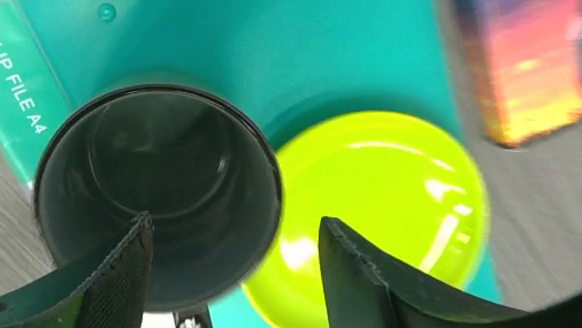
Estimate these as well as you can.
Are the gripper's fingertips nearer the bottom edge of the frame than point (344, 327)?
no

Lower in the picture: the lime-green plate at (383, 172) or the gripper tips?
the gripper tips

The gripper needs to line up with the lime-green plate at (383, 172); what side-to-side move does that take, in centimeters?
right by 8 cm

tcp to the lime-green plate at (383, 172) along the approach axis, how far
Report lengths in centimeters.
8 cm

